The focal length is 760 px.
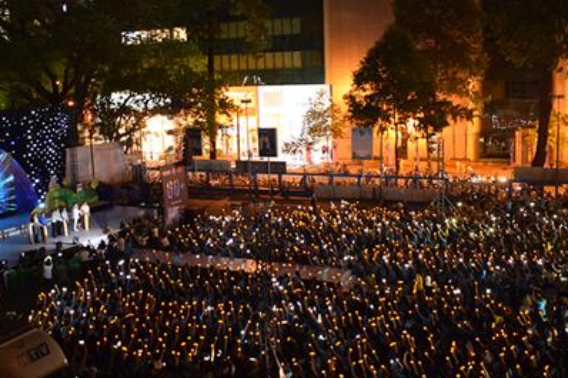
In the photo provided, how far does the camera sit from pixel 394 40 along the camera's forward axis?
33.5 metres

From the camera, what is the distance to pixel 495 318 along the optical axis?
41.8 ft

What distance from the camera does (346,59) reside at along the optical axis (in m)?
46.5

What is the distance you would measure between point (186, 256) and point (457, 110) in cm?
1922

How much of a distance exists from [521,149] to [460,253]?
27.1m

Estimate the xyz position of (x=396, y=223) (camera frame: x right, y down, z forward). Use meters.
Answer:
(3.03, 0.93, 20.46)

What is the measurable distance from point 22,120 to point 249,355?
20.7m

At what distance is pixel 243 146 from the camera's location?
173 feet

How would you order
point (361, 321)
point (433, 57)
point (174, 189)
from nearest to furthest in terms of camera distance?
1. point (361, 321)
2. point (174, 189)
3. point (433, 57)

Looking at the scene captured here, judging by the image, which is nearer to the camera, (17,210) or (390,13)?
(17,210)

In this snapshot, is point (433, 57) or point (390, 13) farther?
point (390, 13)

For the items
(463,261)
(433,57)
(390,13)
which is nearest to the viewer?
(463,261)

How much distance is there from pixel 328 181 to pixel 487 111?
1598 centimetres

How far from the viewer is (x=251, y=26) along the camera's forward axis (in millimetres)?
38183

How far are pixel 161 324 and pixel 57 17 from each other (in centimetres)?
2041

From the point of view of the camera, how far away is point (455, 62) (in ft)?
121

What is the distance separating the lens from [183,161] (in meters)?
35.9

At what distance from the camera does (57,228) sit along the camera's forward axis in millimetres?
25819

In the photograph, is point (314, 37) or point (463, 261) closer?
point (463, 261)

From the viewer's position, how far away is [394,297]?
47.2ft

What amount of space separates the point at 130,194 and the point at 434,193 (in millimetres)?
12381

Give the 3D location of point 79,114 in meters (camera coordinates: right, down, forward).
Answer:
(-9.14, -3.31, 33.79)

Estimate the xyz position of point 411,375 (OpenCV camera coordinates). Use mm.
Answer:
(1859, 2721, 10986)
